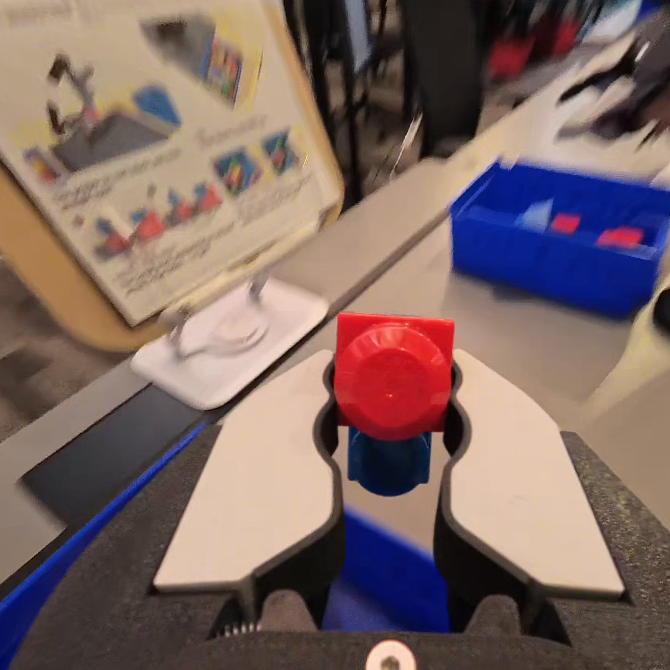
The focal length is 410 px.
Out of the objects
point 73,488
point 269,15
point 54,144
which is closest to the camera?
point 54,144

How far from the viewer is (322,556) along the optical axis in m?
0.068

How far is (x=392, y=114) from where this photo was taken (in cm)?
363.2

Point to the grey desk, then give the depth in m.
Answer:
[382,230], 0.770 m

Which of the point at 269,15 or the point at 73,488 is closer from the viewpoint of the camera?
the point at 73,488

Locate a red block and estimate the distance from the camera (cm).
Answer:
(393, 376), 9.2 cm

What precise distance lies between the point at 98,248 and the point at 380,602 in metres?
0.366

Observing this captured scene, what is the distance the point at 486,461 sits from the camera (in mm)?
79

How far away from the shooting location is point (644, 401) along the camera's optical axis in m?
0.417

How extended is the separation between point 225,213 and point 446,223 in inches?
18.14

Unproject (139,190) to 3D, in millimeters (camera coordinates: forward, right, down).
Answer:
(393, -157, -117)

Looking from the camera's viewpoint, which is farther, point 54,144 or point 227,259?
point 227,259

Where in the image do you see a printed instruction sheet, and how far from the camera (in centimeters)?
(118, 103), 38.2 centimeters

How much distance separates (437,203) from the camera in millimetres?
832

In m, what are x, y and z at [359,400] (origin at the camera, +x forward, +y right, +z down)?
(0.094, 0.007, 0.016)

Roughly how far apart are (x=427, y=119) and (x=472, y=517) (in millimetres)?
1548

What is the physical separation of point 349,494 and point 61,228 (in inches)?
12.63

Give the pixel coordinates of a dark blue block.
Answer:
(387, 466)

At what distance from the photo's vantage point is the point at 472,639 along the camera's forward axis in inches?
1.82

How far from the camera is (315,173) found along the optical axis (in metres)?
0.515

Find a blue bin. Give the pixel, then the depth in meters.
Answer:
(560, 264), 0.532 meters

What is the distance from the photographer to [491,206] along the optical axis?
2.429ft

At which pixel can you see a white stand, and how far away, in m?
[229,347], 0.564 m
